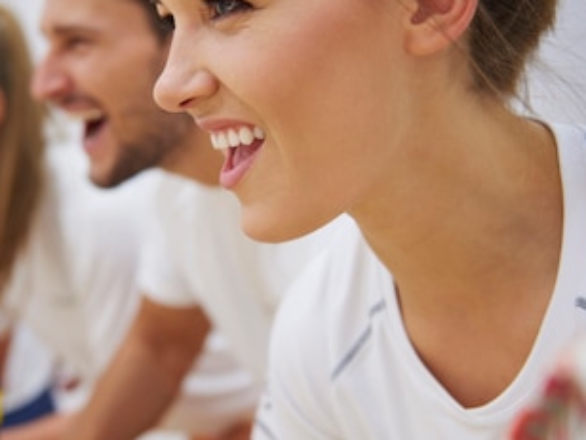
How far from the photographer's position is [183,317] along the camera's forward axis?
1425 millimetres

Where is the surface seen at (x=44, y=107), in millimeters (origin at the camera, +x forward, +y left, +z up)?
(1757, 379, 172)

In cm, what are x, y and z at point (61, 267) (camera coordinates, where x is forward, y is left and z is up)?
(172, 34, -7)

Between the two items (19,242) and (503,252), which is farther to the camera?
(19,242)

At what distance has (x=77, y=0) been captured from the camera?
4.16ft

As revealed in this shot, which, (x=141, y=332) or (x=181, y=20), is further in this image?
(x=141, y=332)

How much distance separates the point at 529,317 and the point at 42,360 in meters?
1.41

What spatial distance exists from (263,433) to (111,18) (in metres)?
0.55

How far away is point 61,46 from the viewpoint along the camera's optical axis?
4.20 ft

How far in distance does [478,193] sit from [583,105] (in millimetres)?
173

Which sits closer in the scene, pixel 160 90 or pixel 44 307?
pixel 160 90

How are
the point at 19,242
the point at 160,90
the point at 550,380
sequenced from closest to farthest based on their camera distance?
the point at 550,380 → the point at 160,90 → the point at 19,242

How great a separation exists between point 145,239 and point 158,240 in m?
0.20

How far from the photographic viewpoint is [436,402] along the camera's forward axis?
753mm

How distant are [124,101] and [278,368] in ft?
1.62

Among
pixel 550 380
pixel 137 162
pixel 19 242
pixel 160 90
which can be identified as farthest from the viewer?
pixel 19 242

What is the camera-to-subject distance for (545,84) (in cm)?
83

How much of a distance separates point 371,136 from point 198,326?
2.59 ft

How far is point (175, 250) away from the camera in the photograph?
1.35 meters

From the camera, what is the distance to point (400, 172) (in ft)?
2.36

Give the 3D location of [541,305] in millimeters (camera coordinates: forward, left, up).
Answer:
(719, -151, -52)

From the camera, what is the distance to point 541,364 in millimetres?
704

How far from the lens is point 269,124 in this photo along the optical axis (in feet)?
2.29
